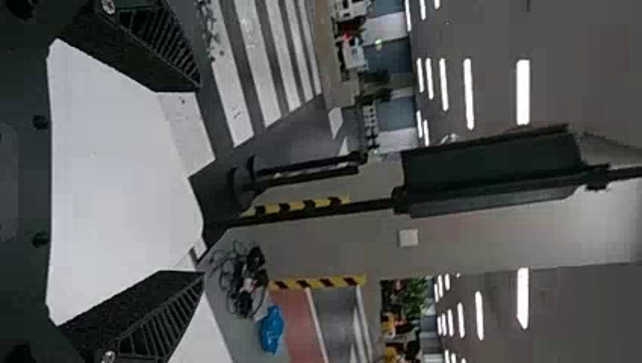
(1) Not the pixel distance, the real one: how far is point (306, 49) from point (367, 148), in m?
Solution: 8.62
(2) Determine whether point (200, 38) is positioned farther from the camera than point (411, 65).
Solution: No.
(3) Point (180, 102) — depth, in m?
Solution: 1.87
